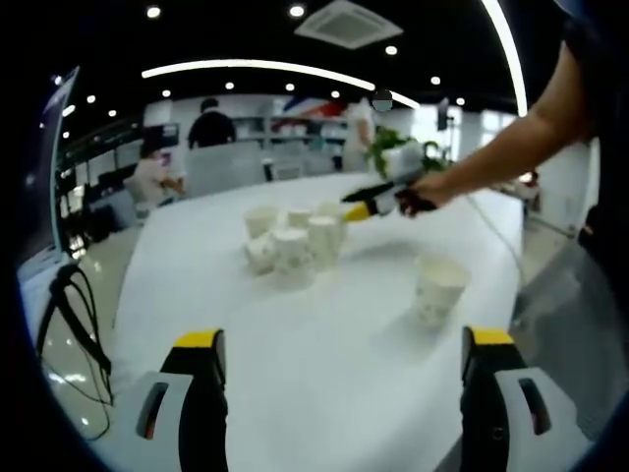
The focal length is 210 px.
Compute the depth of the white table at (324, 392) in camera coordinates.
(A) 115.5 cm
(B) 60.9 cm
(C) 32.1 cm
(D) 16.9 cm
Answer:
(D) 16.9 cm
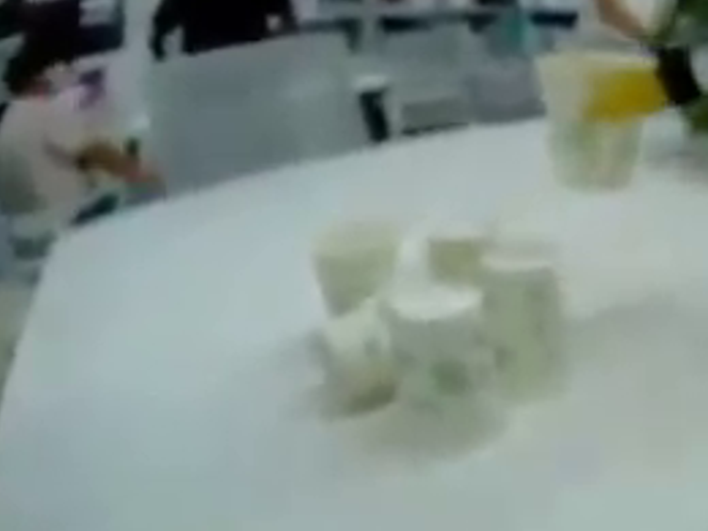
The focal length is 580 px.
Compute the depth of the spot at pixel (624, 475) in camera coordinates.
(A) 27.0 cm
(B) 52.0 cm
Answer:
(A) 27.0 cm
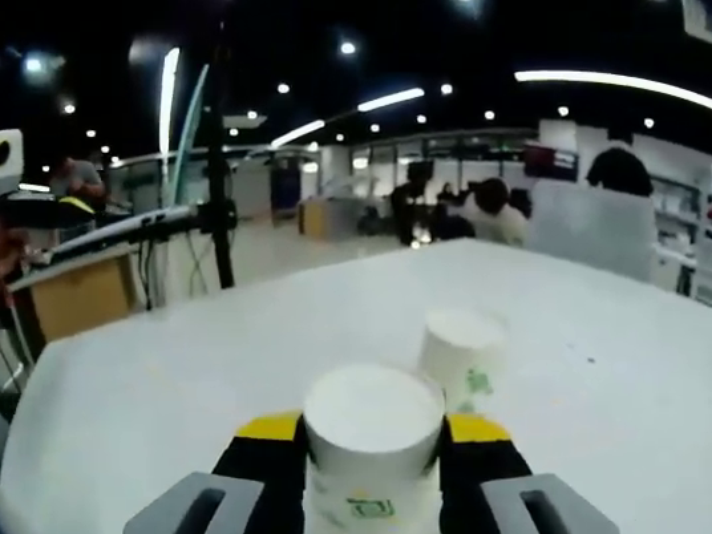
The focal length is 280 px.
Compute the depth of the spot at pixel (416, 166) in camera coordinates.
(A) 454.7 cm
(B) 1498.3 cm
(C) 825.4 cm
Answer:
(A) 454.7 cm
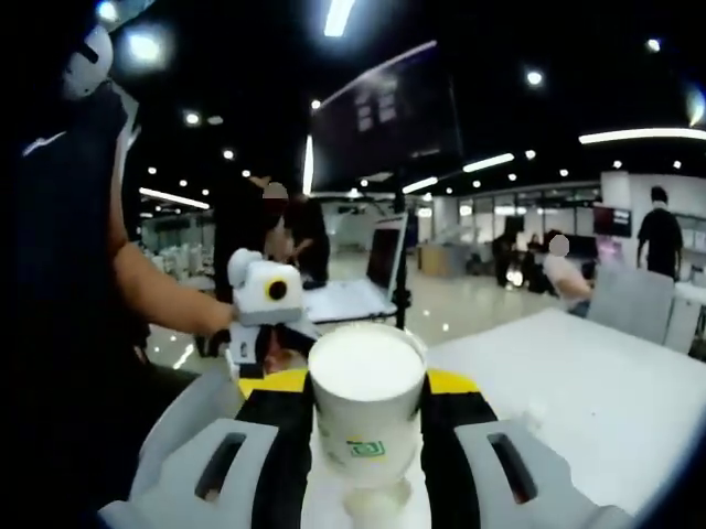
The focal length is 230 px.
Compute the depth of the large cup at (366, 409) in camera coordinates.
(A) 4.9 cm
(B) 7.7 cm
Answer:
(B) 7.7 cm
